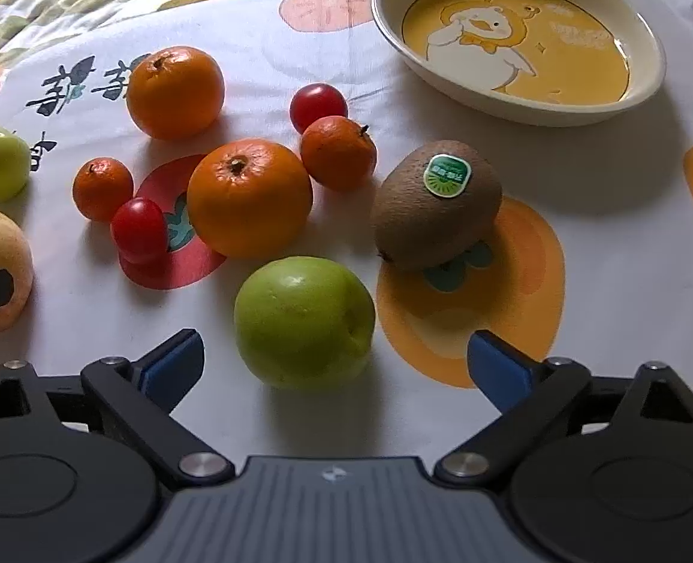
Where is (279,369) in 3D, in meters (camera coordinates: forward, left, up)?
(0.155, 0.023, -0.031)

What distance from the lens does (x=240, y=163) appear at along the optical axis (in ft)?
0.601

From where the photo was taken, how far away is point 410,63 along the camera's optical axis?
0.222 meters

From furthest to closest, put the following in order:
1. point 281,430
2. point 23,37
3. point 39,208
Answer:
point 23,37 → point 39,208 → point 281,430

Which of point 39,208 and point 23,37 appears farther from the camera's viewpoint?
point 23,37

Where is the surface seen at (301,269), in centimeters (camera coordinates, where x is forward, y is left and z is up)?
(15.9, 1.6, 0.4)

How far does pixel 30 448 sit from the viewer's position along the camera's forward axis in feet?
0.175

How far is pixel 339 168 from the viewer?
0.668ft

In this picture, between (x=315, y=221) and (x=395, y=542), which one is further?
(x=315, y=221)

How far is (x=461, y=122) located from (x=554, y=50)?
10.1 centimetres

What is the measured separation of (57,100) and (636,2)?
1.712ft

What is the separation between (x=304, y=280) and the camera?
15.5 centimetres

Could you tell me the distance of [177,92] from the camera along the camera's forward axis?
218 millimetres

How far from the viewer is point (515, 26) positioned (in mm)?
263

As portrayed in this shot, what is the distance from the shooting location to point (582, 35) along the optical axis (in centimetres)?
25.5

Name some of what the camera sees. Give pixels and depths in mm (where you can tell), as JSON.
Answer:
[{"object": "empty cream bowl", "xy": [517, 98]}, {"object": "green apple", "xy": [303, 320], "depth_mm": 150}, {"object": "kiwi", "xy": [437, 205], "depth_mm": 178}]

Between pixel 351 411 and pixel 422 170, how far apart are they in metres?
0.105

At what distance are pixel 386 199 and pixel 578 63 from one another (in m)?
0.186
